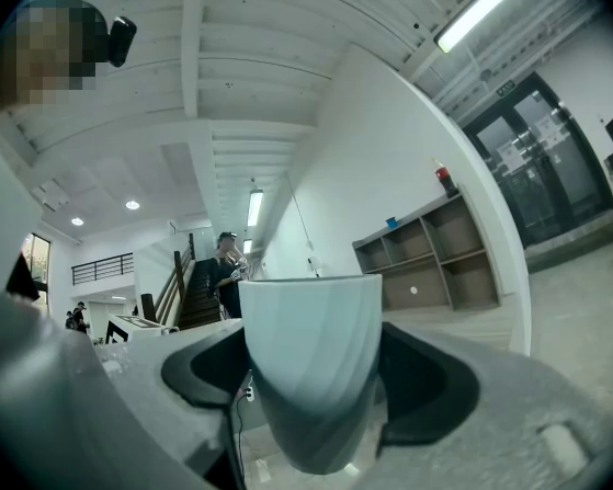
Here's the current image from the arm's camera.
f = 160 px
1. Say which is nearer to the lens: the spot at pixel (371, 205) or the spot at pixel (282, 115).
the spot at pixel (371, 205)
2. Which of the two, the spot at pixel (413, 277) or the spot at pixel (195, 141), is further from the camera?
the spot at pixel (195, 141)
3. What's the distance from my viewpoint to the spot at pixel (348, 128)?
around 124 centimeters
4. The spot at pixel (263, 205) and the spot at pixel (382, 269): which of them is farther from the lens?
the spot at pixel (263, 205)
